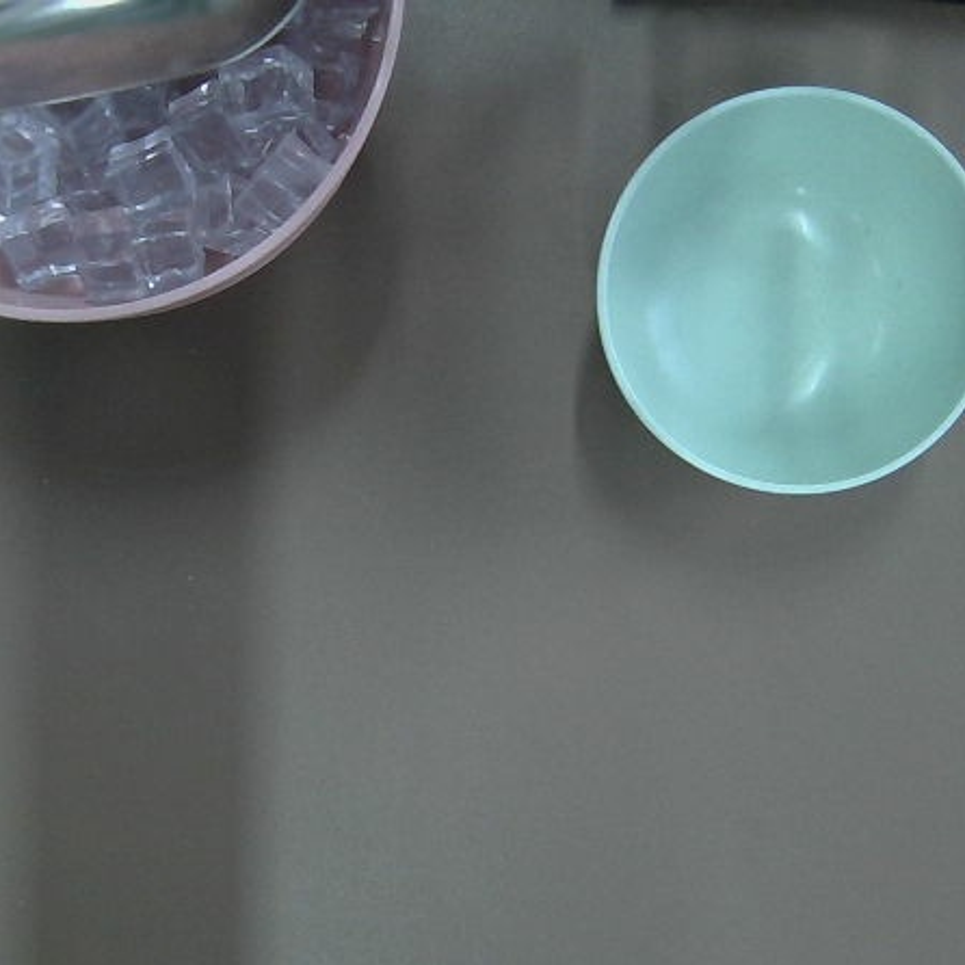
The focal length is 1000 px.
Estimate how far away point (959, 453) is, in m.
0.393
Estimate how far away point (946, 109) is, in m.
0.390
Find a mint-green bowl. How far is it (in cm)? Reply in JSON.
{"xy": [801, 291], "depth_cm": 38.5}
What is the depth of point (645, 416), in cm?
33.5
